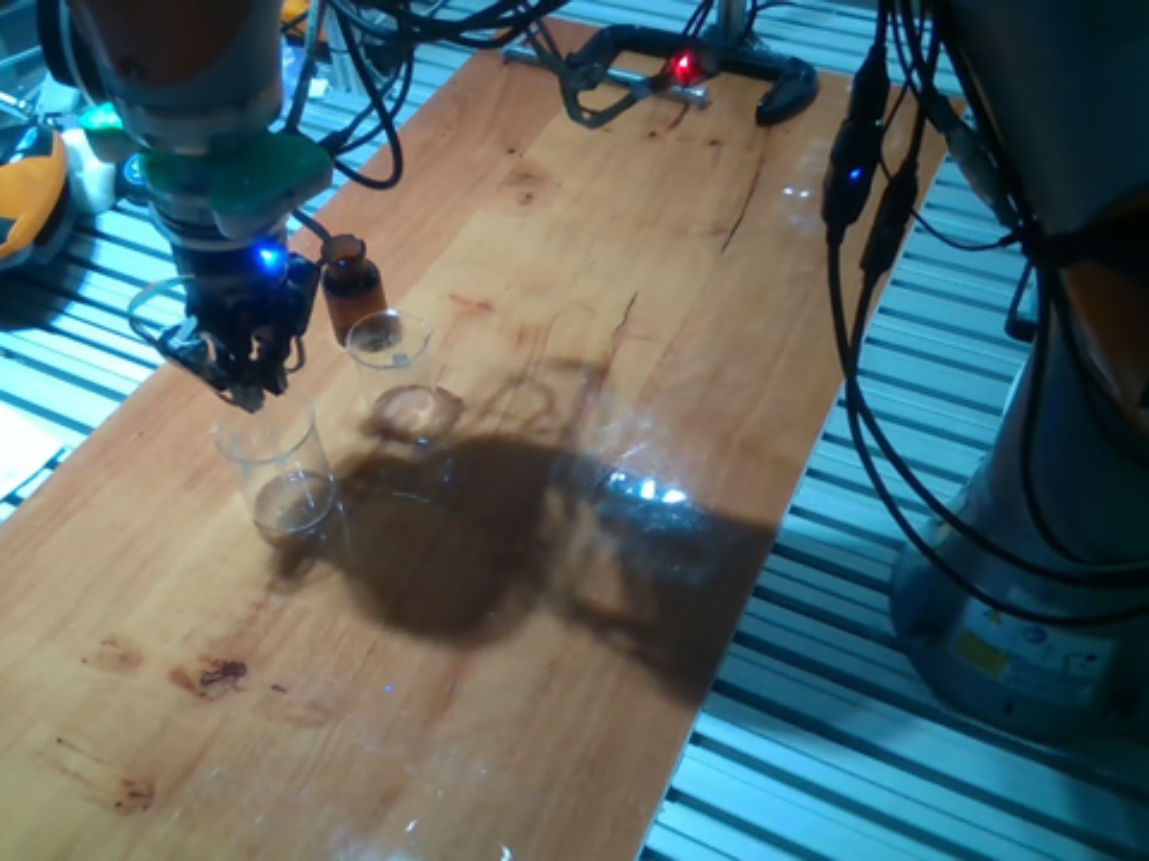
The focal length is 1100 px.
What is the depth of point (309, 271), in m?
0.81
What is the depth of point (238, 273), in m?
0.72
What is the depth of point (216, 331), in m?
0.76
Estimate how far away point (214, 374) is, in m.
0.78
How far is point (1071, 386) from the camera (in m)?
0.54
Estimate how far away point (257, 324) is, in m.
0.79
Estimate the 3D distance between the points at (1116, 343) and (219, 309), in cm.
54.9
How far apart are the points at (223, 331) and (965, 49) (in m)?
0.51
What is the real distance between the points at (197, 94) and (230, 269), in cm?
13.5
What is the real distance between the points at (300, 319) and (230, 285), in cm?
10.3
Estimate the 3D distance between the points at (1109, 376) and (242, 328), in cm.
54.4
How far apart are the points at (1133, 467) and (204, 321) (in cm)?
56.9
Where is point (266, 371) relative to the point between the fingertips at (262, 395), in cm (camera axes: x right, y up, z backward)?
0.4, 1.8, 0.2
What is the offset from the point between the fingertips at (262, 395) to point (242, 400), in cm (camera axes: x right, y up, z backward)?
-0.7, -0.4, 2.5
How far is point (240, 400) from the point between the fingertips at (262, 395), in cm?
2.9
